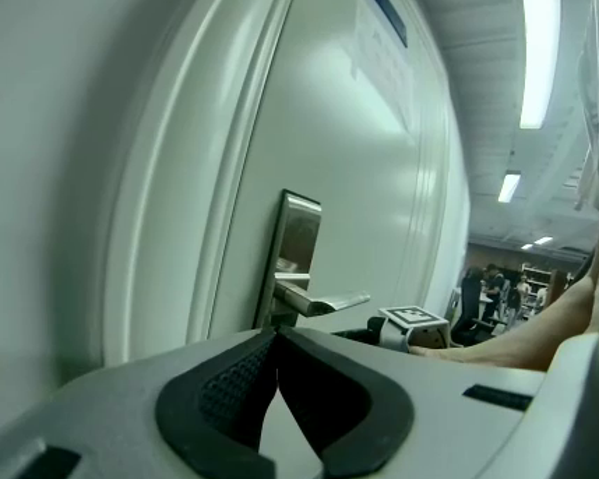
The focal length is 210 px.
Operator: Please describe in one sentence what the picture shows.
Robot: A wide-angle view shows a gripper with black fingers in front of a pale door with a metal lever handle, with a person's arm at the right and people in a room with ceiling lights in the background.
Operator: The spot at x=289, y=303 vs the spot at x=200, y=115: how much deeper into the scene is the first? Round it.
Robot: 11 cm farther.
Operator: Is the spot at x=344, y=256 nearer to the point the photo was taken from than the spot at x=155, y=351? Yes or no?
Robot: No.
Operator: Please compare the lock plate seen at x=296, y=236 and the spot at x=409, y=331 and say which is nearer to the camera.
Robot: That's the spot at x=409, y=331.
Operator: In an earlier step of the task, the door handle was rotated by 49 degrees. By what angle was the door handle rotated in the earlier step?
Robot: 49 degrees
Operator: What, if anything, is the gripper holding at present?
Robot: The gripper is not holding anything.
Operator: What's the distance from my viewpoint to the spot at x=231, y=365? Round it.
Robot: It's 7 cm away.
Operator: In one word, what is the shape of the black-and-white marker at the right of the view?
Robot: Square
